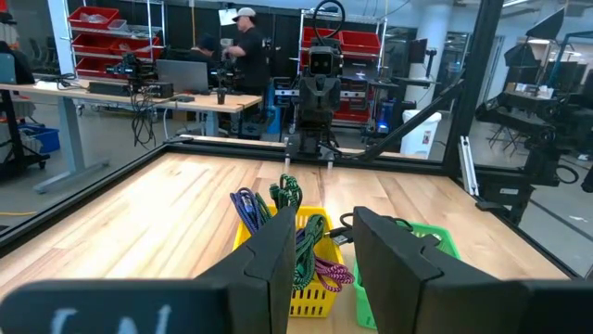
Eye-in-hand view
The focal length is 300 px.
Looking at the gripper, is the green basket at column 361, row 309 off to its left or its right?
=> Right.
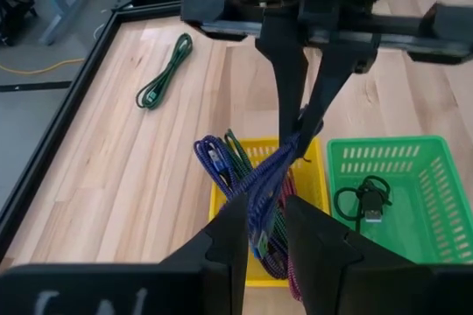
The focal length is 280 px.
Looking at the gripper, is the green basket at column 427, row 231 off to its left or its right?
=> Right.
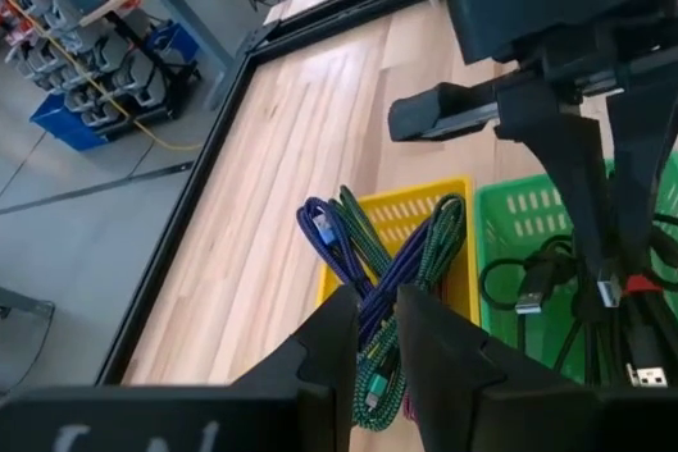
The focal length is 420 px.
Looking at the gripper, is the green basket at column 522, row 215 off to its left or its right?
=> Right.
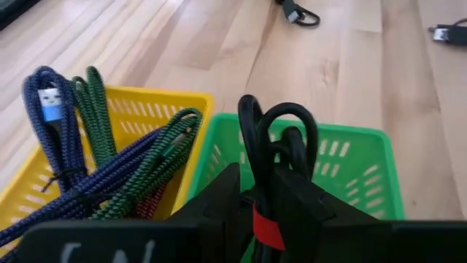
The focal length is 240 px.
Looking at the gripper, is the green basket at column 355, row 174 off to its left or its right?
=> Right.
